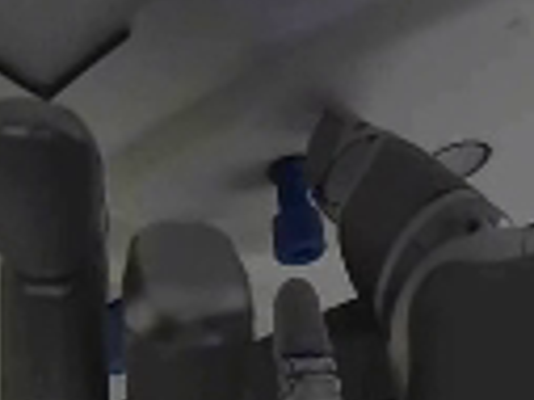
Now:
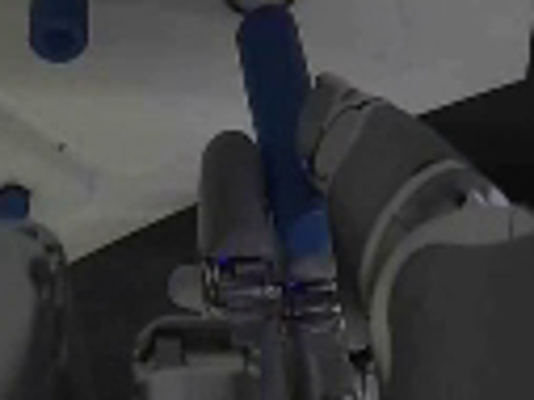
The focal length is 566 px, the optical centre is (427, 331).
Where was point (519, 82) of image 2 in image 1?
out of view
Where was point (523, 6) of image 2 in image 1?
out of view
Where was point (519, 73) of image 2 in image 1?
out of view
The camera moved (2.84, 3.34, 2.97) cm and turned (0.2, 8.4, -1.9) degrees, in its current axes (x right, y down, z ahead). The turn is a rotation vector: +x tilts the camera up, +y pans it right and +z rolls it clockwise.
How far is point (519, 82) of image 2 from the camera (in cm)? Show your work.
Same point in image 1: out of view, so can't triangulate
Depth by eye: about 24.1 cm
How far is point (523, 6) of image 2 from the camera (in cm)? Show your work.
Same point in image 1: out of view, so can't triangulate
Depth by eye: about 19.0 cm
